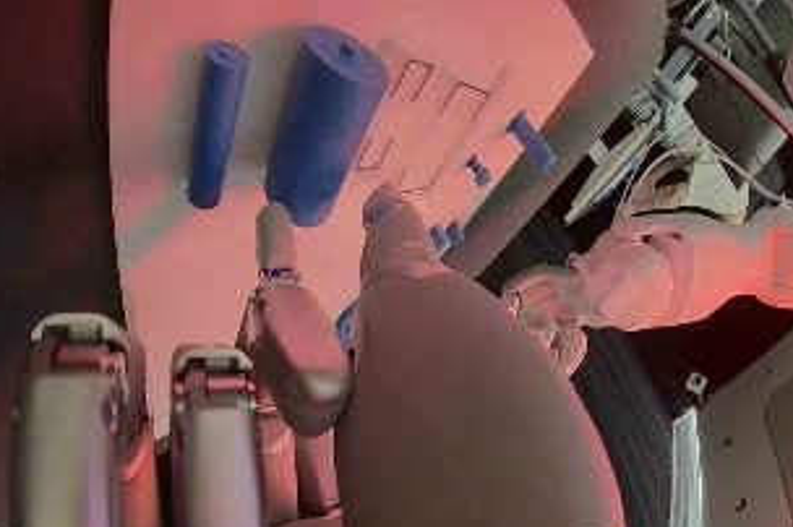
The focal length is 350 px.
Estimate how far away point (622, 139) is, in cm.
132.3
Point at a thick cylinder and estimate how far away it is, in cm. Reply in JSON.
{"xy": [324, 118], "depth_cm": 11.0}
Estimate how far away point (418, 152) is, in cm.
20.0
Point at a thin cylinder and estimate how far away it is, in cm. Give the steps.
Location: (215, 118)
Edge pixels: (202, 206), (229, 42)
Span in the image = √((229 − 202)² + (206 − 42)²) = 166 px
Actual span ≈ 4.9 cm
Depth = focal length × actual span ÷ span in the image = 350 × 4.9 ÷ 166 = 10.3 cm
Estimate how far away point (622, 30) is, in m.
0.262
